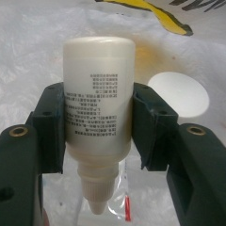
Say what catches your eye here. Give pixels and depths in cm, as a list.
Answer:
- small white dropper bottle [98,103]: 9.0 cm

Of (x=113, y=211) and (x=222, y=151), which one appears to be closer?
(x=222, y=151)

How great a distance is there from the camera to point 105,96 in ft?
0.297

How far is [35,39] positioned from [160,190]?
0.667 feet

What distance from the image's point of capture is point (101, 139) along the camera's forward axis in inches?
3.65

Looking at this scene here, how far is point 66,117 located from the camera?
0.097m

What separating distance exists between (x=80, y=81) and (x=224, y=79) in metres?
0.203

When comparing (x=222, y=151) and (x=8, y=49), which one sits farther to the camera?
(x=8, y=49)

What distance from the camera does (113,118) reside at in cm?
9.3

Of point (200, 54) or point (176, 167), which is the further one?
point (200, 54)

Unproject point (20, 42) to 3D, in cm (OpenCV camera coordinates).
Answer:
(-10.5, -8.0, 21.8)

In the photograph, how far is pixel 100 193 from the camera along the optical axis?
0.105 m

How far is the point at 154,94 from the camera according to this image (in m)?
0.101

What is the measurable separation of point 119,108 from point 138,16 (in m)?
0.248

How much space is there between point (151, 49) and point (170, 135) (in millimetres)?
194

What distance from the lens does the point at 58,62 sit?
0.692ft

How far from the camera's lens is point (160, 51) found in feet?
0.838

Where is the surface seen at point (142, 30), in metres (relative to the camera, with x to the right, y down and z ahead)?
(0.038, -0.109, 0.278)
